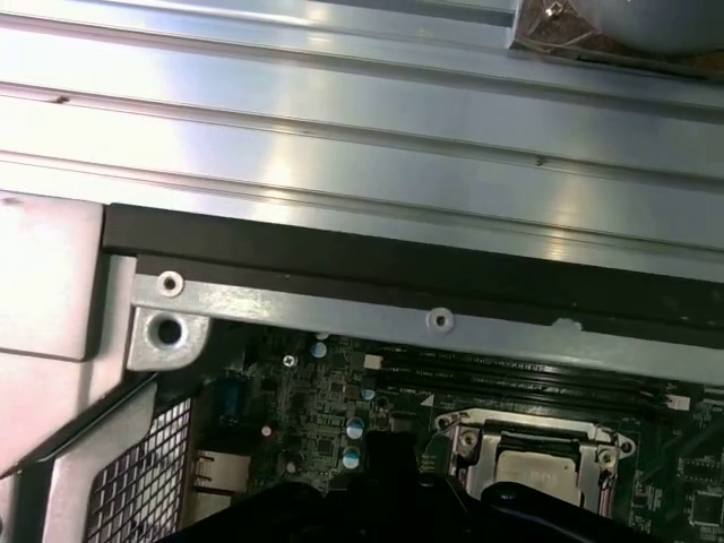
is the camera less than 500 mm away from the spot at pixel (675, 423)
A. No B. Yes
B. Yes
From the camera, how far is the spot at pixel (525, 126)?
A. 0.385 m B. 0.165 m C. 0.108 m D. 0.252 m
D. 0.252 m
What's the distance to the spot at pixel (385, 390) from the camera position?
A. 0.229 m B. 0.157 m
A. 0.229 m
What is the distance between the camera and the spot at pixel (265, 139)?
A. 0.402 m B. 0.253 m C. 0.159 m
B. 0.253 m
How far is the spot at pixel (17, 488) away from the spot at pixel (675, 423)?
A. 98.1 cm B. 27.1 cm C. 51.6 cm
B. 27.1 cm
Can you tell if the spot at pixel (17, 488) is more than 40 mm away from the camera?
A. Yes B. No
A. Yes
